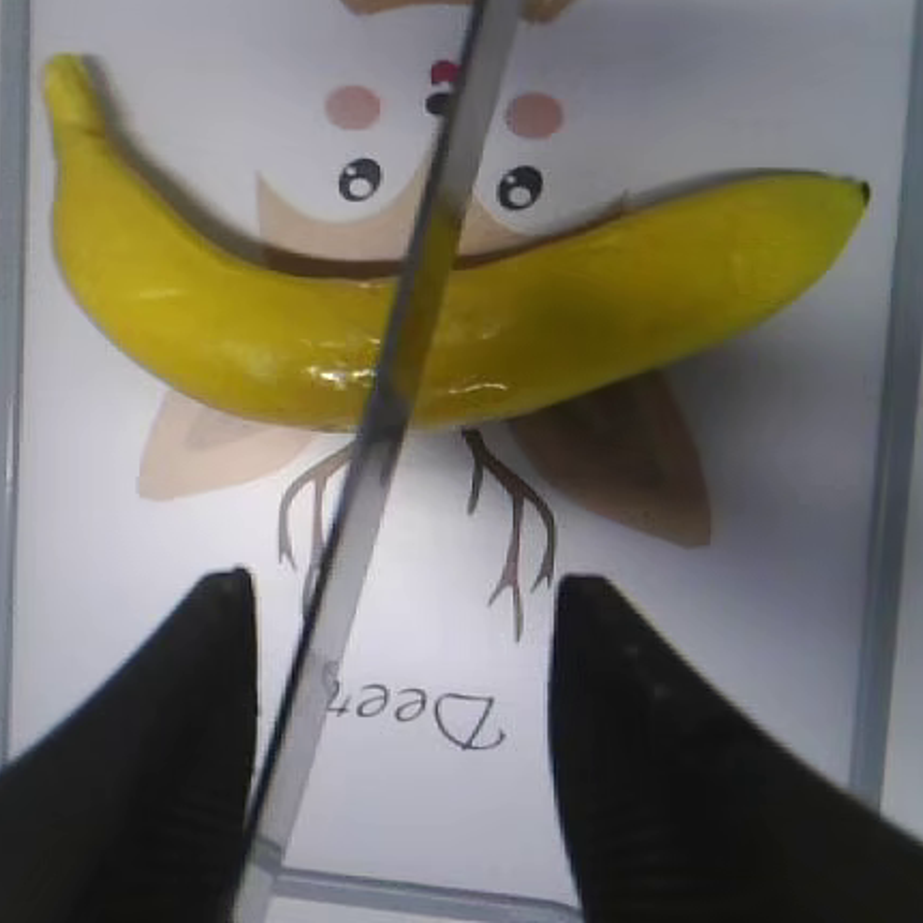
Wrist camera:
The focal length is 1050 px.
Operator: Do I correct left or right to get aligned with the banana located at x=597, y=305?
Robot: Right
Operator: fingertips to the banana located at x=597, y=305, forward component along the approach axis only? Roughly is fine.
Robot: About 4 in
